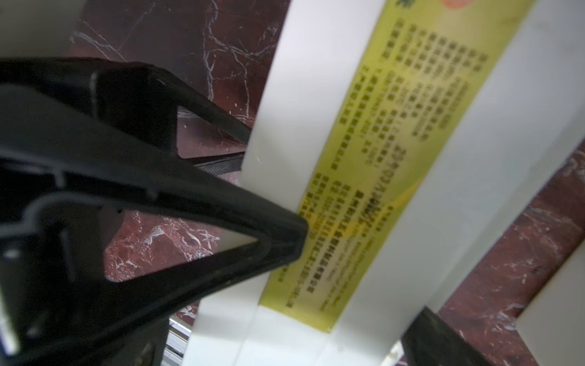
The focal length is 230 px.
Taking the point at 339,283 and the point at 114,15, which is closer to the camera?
the point at 339,283

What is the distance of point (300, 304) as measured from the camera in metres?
0.091

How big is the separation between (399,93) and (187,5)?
15.8 cm

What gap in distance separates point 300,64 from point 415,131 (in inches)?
1.50

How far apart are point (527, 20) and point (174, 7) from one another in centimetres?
18.4

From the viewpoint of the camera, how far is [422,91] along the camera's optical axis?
0.214 feet

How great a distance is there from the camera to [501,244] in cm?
14.7

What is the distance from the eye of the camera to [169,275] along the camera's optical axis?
75mm

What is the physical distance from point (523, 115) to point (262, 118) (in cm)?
7.2

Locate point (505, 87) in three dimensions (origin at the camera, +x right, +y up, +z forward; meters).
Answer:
(0.056, 0.024, 0.063)

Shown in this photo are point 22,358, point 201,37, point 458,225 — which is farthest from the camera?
point 201,37

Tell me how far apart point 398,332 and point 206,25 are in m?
0.188

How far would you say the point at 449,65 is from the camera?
0.062 metres

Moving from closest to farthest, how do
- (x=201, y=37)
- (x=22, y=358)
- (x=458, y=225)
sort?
1. (x=22, y=358)
2. (x=458, y=225)
3. (x=201, y=37)

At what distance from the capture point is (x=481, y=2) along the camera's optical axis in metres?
0.058

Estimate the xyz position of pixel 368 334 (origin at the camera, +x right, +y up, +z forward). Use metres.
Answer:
(0.027, -0.051, 0.087)

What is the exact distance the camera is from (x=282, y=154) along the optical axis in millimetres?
73

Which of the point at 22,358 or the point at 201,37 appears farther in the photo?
the point at 201,37

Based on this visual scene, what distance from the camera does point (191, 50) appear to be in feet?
0.517

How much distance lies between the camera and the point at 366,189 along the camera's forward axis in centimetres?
7.5

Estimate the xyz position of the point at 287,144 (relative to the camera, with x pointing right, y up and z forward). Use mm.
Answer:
(-2, 11, 72)

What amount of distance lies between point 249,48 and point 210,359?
16.1cm
